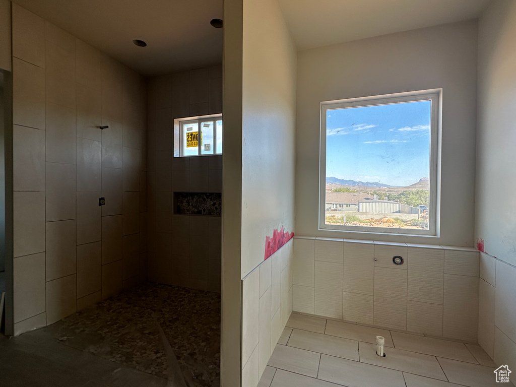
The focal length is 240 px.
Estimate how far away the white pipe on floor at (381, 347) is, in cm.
175.4
